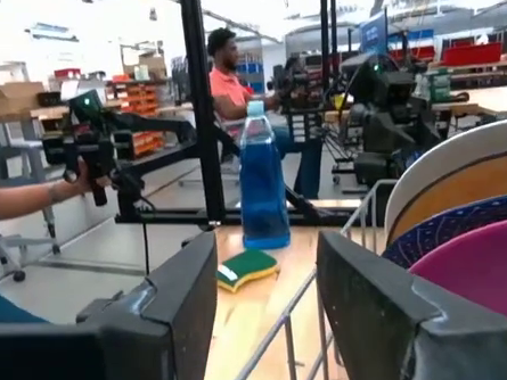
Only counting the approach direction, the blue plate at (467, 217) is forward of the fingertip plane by 8.7 cm.
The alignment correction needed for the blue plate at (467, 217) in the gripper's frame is 11.8 cm right and 3.0 cm down.
